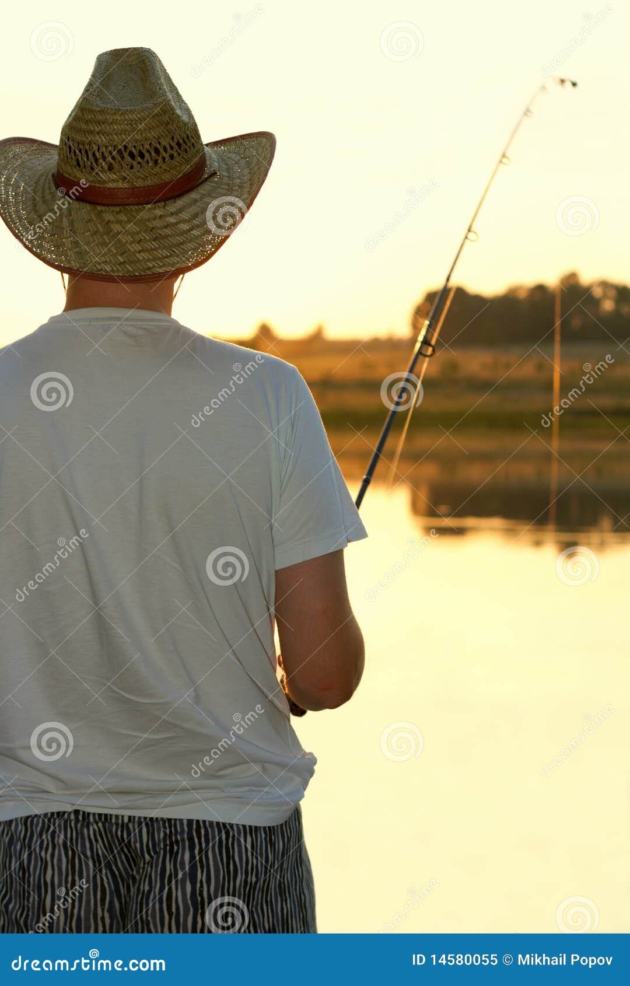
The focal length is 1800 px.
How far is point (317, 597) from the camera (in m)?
2.146
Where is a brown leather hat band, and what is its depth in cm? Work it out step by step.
Location: (129, 193)
Edge pixels: (62, 193), (198, 179)
Size in the image = √((198 − 62)² + (193 − 179)²) = 137 px
Actual size ≈ 16.9 cm
Distance = focal length × actual size ÷ size in the image = 1800 × 16.9 ÷ 137 = 222.0 cm
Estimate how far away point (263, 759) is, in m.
2.120
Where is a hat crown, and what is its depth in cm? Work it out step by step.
Location: (129, 125)
Edge pixels: (105, 187), (157, 55)
Size in the image = √((157 − 105)² + (187 − 55)²) = 142 px
Actual size ≈ 17.6 cm
Distance = focal length × actual size ÷ size in the image = 1800 × 17.6 ÷ 142 = 223.1 cm
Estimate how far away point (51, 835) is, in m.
2.089
